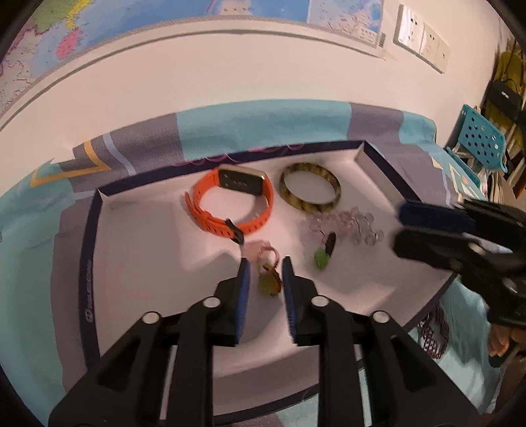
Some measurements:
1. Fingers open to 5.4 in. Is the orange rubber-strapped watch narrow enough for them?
yep
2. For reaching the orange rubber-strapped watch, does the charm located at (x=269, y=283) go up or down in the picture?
up
